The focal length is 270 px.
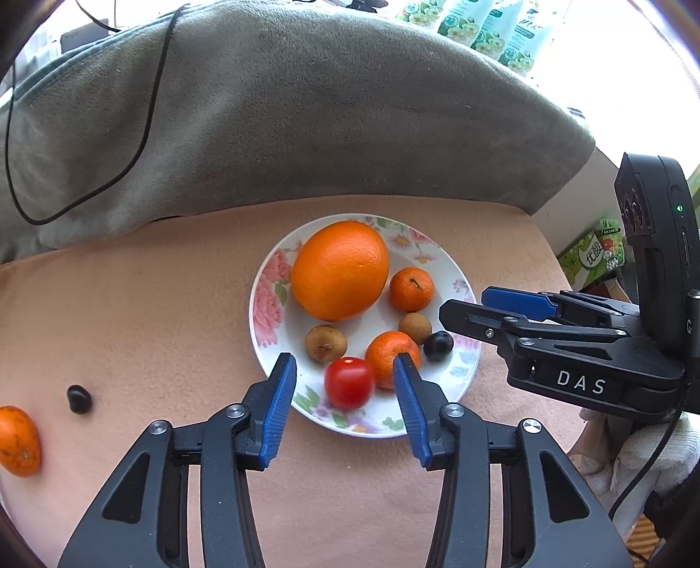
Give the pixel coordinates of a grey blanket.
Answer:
[285, 114]

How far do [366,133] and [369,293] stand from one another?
0.413 ft

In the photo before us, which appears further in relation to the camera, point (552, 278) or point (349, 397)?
point (552, 278)

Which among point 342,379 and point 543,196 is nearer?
point 342,379

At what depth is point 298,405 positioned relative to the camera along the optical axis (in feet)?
0.49

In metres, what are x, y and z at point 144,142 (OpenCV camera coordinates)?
(-0.126, -0.093, 0.115)

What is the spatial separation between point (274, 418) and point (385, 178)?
23.7 centimetres

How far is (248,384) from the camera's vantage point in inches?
6.95

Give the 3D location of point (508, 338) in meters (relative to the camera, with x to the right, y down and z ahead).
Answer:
(0.076, 0.023, 0.108)

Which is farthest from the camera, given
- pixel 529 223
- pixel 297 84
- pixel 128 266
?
pixel 529 223

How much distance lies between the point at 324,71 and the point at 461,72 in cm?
11.0

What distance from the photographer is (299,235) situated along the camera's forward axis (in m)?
0.21

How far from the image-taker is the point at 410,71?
142 mm

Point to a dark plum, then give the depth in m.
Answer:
(439,345), 0.186 m

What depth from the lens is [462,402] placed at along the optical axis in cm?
19.9

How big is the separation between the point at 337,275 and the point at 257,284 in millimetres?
59

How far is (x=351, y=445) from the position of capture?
170 millimetres

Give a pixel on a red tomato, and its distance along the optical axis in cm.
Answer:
(349, 382), 15.8 cm

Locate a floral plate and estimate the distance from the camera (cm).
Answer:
(269, 323), 17.8 cm

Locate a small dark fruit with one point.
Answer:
(79,399)

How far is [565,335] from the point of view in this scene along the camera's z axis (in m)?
0.08

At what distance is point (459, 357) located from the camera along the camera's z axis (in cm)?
19.3
